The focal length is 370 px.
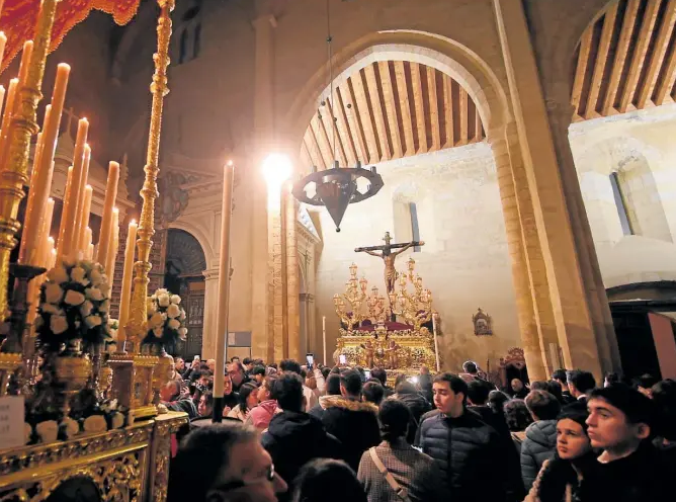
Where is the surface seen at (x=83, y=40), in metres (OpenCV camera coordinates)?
(-6.67, -5.50, 9.58)

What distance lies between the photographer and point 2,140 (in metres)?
1.20

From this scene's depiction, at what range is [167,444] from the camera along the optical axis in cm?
129

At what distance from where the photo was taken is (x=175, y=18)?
10990 millimetres

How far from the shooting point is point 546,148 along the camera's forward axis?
250 inches

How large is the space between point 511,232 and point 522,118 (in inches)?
81.0

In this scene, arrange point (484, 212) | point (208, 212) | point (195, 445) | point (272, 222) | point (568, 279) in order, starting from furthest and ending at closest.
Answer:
point (484, 212), point (208, 212), point (272, 222), point (568, 279), point (195, 445)

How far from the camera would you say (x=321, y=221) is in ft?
44.7

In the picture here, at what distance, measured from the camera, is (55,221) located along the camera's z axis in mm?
7404

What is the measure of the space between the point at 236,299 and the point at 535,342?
5850 mm

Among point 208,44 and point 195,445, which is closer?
point 195,445

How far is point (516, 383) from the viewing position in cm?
544

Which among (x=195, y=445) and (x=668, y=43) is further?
(x=668, y=43)

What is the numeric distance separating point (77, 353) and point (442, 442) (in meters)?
1.96

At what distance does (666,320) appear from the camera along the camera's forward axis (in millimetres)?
9147

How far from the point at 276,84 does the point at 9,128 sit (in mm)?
8404

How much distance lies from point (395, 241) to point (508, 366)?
17.6 feet

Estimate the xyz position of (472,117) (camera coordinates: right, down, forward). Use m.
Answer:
(4.32, -4.28, 11.78)

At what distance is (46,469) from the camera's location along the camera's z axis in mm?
893

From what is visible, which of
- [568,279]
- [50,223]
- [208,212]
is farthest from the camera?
[208,212]

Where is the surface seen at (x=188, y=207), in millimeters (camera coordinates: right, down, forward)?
(-3938, -1133, 9631)

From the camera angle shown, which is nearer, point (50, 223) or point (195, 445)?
point (195, 445)

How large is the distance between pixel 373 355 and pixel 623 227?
846 centimetres
